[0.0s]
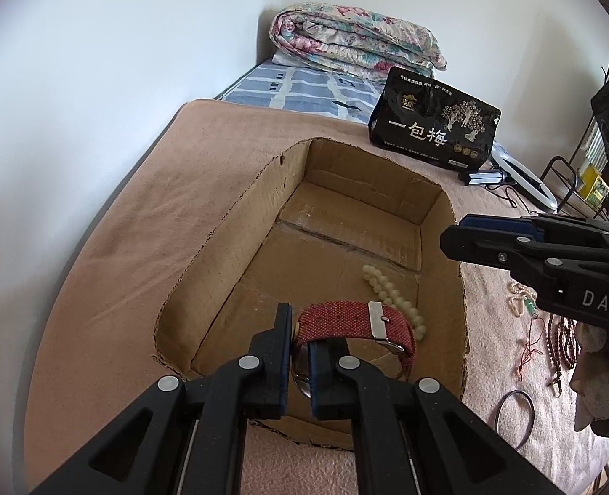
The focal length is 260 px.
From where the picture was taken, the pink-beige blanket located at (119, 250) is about 21cm away.
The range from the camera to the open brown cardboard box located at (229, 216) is 17cm.
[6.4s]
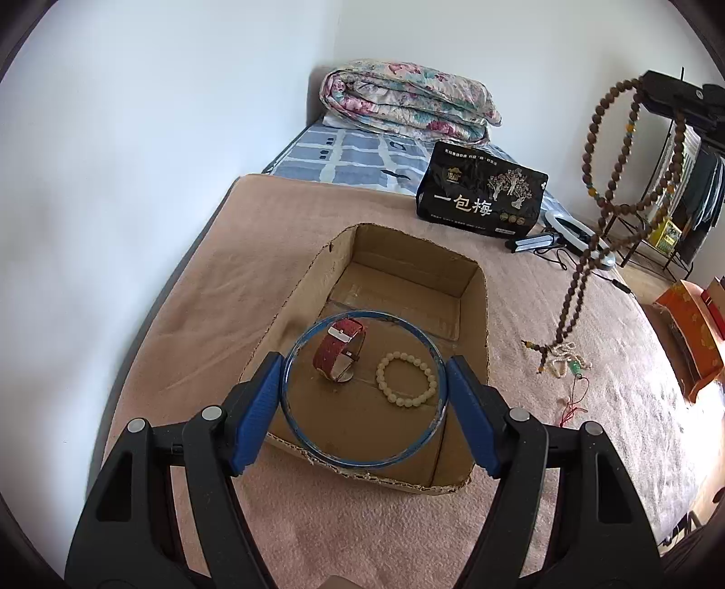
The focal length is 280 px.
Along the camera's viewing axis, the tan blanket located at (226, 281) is 31cm out.
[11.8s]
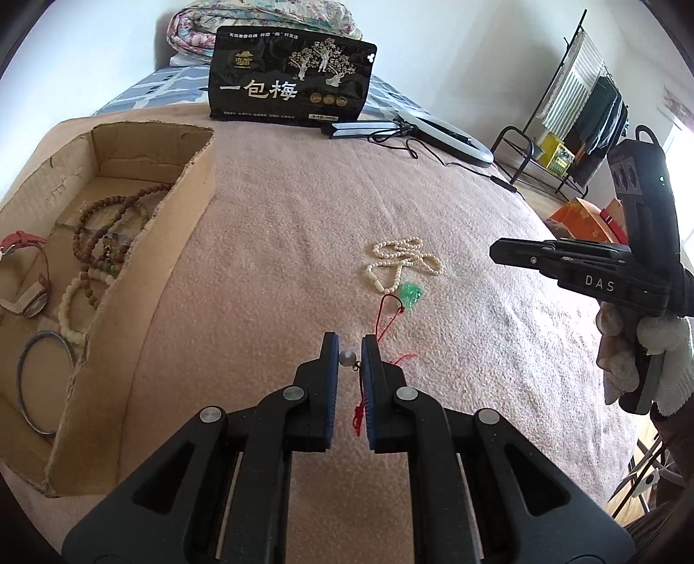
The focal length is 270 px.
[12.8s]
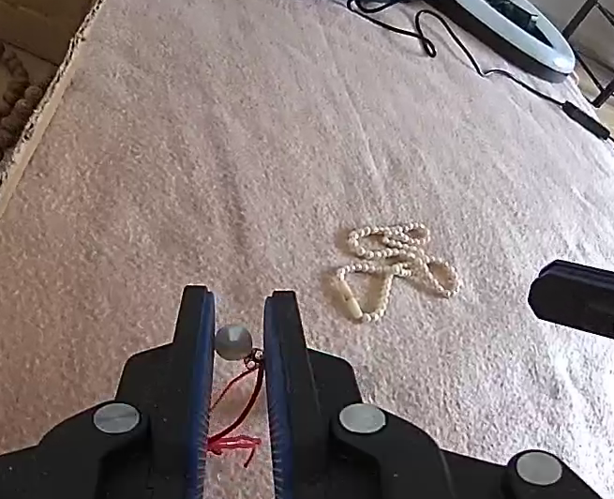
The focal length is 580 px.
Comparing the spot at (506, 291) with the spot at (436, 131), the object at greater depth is the spot at (436, 131).
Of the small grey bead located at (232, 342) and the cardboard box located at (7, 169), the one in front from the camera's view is the cardboard box.
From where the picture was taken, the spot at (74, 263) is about 20cm away.
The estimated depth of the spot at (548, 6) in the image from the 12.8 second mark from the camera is 205cm.
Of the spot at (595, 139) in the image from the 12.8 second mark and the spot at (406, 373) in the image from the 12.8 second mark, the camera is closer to the spot at (406, 373) in the image from the 12.8 second mark.
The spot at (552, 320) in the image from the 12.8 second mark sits 20cm from the camera.
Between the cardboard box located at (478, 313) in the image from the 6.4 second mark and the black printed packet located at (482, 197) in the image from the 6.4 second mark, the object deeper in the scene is the black printed packet.
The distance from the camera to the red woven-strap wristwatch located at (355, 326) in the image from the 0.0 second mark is 9cm.
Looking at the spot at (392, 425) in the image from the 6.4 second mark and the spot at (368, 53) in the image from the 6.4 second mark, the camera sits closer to the spot at (392, 425) in the image from the 6.4 second mark.
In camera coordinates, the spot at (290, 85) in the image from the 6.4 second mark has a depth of 63cm.
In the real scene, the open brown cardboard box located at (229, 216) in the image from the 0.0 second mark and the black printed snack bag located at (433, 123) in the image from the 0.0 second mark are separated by 39cm, point to point.
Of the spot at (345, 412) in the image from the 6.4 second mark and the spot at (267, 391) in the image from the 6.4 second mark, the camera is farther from the spot at (345, 412) in the image from the 6.4 second mark.
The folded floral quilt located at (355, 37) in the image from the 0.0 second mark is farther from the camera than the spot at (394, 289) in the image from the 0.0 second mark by 54cm.
